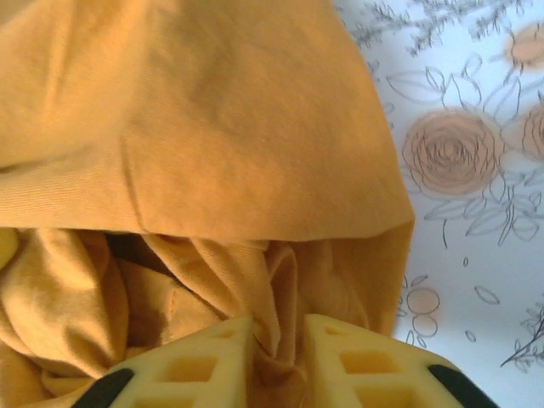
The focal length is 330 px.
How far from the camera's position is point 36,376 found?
0.123m

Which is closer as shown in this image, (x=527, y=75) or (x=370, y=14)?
(x=527, y=75)

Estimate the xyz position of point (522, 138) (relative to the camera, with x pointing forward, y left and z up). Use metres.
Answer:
(0.136, -0.103, 0.027)

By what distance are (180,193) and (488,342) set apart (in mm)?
131

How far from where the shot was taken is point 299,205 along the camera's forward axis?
4.27 inches

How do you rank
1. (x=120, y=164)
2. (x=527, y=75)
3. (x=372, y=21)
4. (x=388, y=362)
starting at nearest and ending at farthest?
(x=388, y=362), (x=120, y=164), (x=527, y=75), (x=372, y=21)

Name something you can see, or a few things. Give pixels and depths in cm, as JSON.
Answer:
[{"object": "shirt", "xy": [212, 127], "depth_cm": 10.4}, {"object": "flowered table", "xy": [477, 212], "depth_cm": 13.7}]

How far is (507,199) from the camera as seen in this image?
0.443 ft

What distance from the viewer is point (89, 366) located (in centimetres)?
11.1

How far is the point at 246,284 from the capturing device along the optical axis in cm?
10.2

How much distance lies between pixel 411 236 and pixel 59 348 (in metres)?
0.139

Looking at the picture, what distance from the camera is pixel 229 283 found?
10.1cm

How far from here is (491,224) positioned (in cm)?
13.5

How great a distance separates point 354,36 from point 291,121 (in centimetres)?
7.9

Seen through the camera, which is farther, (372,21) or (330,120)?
(372,21)

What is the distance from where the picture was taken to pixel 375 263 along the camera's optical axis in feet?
0.454

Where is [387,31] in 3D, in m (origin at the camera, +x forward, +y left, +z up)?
(0.157, -0.054, 0.082)

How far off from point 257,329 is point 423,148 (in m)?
0.105
